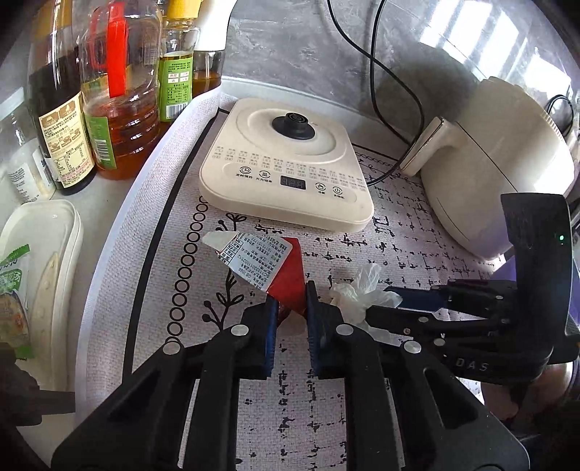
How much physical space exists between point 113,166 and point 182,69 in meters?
0.124

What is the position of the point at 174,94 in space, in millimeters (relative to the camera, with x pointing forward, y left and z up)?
(189, 128, 154)

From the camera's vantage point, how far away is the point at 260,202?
0.176 metres

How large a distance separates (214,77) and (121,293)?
270 millimetres

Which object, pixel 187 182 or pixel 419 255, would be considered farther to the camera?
pixel 419 255

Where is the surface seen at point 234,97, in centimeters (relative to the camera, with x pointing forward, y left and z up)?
(29.6, 8.6, 21.2)

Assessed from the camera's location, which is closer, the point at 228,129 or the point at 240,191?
the point at 240,191

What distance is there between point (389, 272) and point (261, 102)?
0.286m

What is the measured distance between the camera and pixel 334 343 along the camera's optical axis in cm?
7.4

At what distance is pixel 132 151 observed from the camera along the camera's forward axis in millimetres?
164

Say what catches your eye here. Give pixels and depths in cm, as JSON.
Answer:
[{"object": "white printed label", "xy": [259, 259], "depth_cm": 10.6}]

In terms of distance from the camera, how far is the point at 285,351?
14.0cm

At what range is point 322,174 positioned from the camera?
0.220 metres

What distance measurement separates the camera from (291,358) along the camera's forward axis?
138 mm

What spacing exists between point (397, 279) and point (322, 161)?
0.149m

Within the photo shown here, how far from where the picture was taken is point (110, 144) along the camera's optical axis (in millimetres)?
142

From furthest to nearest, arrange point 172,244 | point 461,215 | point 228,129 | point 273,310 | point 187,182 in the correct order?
point 461,215 > point 228,129 > point 187,182 > point 172,244 > point 273,310

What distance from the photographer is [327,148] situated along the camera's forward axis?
0.844ft
